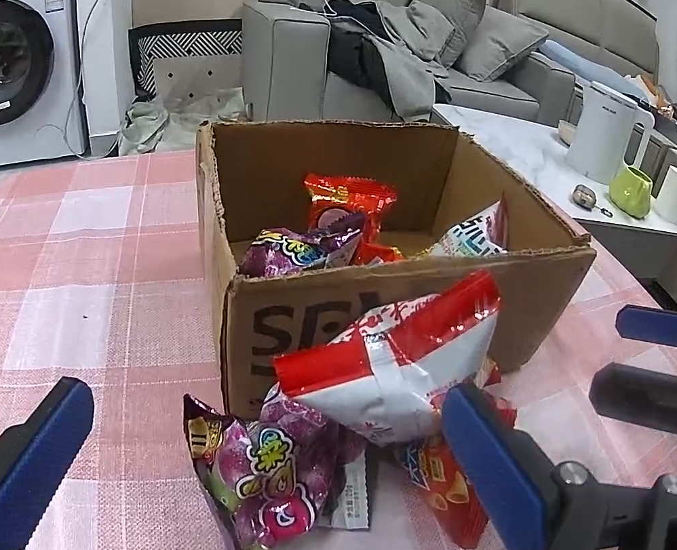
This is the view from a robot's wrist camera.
spatial distance the counter @ (55,270) to the purple packet @ (302,250):
25.3cm
range to the purple candy bag @ (272,481):
18.0cm
nearer the camera, the counter @ (55,270) or the white-and-red bag @ (394,372):
The white-and-red bag
the white-and-red bag @ (394,372) → the purple candy bag @ (272,481) length:
7.8cm
the red packet @ (346,206) distance to camera:
31.5cm
the purple packet @ (302,250) distance to camera:
25.5cm
straight-line distance the red packet @ (346,206) to the surface at (189,220):
19.4cm
